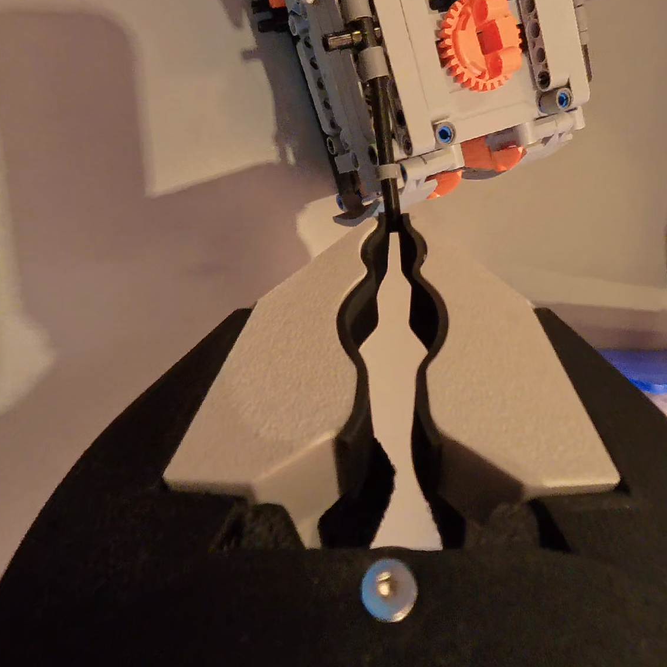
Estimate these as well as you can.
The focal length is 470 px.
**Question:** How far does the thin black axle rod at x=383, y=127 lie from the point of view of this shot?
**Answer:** About 5.0 in

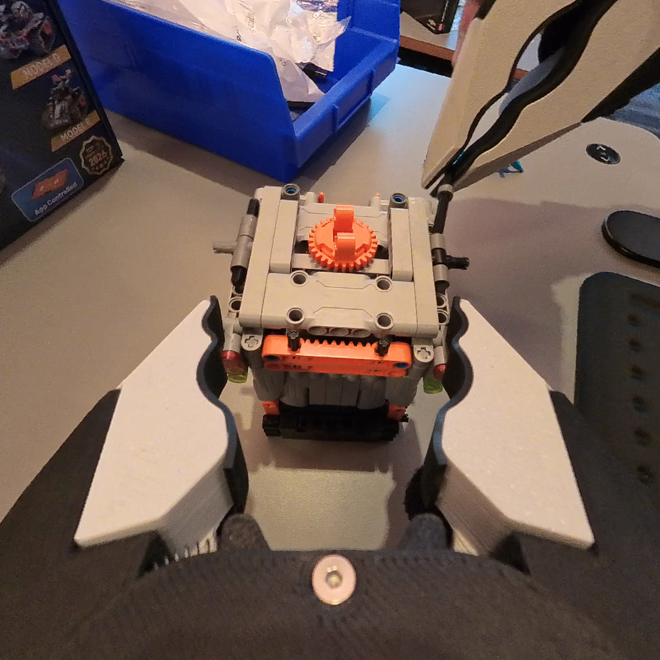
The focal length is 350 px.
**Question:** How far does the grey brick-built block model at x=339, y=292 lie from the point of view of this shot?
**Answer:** About 5.2 in

